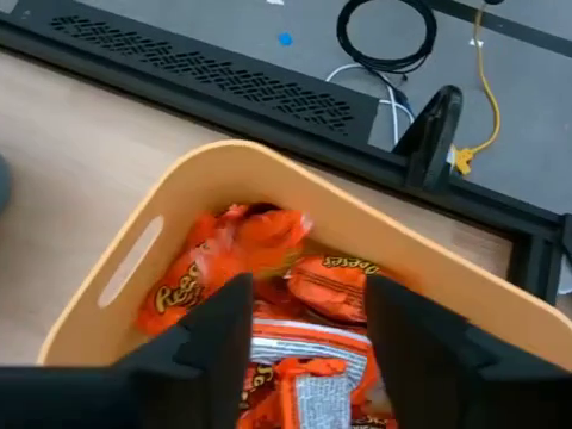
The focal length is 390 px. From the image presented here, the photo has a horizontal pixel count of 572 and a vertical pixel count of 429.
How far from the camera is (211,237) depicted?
0.203 metres

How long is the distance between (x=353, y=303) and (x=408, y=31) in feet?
4.522

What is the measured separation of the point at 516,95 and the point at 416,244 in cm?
144.8

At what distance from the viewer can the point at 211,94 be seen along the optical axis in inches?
9.78

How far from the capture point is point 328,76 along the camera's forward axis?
4.251 ft

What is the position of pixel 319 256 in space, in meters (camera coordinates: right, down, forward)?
(0.018, 0.023, 0.211)

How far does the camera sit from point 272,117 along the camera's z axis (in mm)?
247

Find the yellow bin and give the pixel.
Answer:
(130, 268)

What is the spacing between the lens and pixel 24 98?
0.256 meters

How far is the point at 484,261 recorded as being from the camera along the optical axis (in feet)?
0.816

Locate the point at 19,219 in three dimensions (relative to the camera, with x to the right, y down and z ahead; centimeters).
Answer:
(-16.6, 0.3, 23.3)

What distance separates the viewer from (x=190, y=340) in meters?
0.065

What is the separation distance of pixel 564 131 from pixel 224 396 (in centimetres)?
160.2

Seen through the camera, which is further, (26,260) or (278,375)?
(26,260)

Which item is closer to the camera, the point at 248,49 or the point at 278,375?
the point at 278,375

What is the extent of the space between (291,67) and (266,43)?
0.124 m

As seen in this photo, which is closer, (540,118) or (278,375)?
(278,375)

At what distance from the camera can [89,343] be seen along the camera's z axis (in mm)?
169
